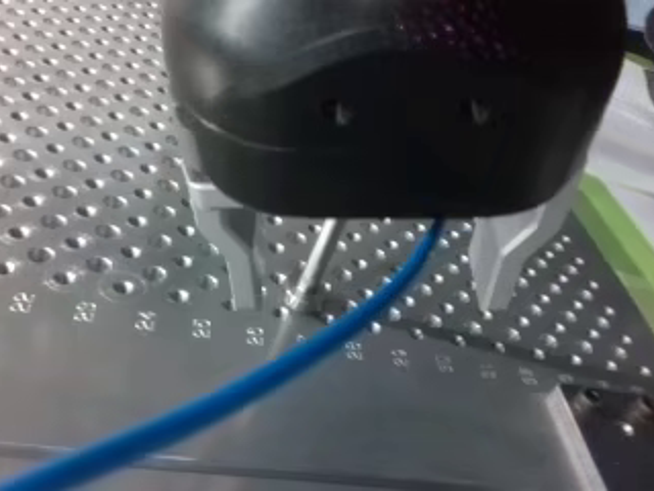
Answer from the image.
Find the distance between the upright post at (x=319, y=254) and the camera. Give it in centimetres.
23.7
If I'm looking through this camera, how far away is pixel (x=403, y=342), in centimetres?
25.5
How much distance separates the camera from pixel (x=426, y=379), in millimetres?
243
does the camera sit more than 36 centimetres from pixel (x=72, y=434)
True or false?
False.
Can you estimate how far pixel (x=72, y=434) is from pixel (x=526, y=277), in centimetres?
23.4
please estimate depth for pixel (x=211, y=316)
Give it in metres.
0.232
